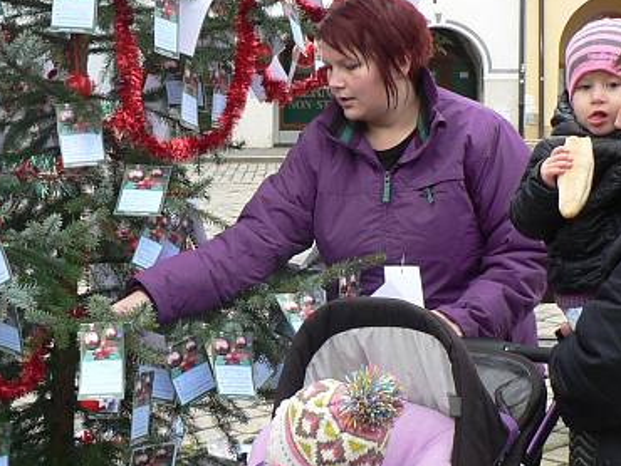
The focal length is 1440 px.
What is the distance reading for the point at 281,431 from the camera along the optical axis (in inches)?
115

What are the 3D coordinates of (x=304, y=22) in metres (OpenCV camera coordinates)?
(-0.02, -0.55, 3.76)

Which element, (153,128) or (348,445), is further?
(153,128)

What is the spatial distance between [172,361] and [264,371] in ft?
1.11

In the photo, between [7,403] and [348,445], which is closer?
[348,445]

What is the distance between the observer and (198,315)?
345cm

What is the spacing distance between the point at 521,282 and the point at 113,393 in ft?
3.37

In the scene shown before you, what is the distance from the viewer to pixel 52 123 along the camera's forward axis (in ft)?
12.1

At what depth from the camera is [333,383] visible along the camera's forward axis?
2906 mm

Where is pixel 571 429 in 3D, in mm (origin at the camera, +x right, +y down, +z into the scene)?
(572, 433, 3175)

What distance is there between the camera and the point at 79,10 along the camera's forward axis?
3.33 meters

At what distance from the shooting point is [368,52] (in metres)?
3.41

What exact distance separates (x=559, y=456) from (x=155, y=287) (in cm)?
397

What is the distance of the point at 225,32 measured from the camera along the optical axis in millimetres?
3690

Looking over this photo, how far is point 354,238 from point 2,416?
96 cm

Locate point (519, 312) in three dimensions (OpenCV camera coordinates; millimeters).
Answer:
(509, 194, 3523)

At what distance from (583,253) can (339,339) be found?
57cm

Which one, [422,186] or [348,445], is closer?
[348,445]

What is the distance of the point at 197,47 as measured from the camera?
12.0 ft

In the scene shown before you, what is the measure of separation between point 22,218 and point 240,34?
72 centimetres

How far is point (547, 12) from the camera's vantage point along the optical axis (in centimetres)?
3032
